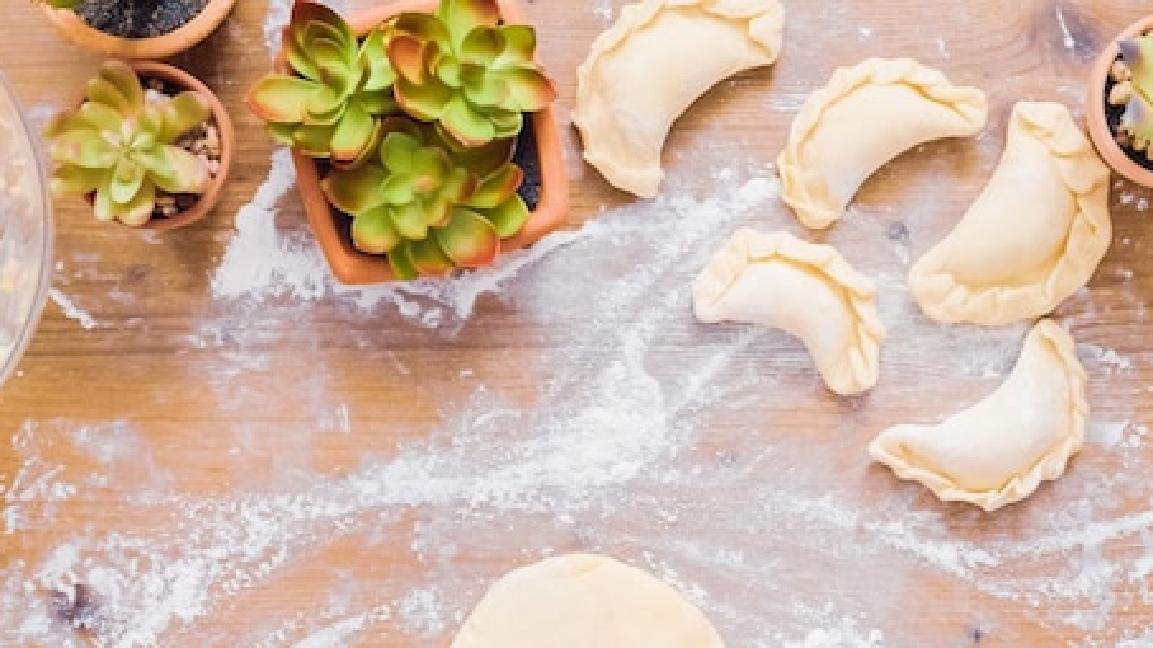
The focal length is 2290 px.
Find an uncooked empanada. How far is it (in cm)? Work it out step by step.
Pixel: (1022, 227)
Endpoints: (958, 321), (1083, 135)
Span in the image = sqrt((1083 - 958)^2 + (321 - 135)^2) = 224 px
Physical span: about 9.0 cm
Distance = focal length * physical span / span in the image = 2290 * 9.0 / 224 = 92.0 cm
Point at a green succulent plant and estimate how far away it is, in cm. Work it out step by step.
Pixel: (430, 202)
Endpoints: (326, 194), (529, 209)
Span in the image = sqrt((529 - 326)^2 + (209 - 194)^2) = 204 px
Physical span: about 7.6 cm
Distance = focal length * physical span / span in the image = 2290 * 7.6 / 204 = 85.3 cm
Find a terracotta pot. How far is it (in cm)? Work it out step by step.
Pixel: (222, 133)
Endpoints: (181, 69), (196, 219)
Span in the image = sqrt((196 - 181)^2 + (219 - 69)^2) = 151 px
Physical span: about 5.9 cm
Distance = focal length * physical span / span in the image = 2290 * 5.9 / 151 = 89.5 cm
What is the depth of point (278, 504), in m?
0.936
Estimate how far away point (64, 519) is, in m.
0.934
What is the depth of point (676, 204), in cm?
93.8
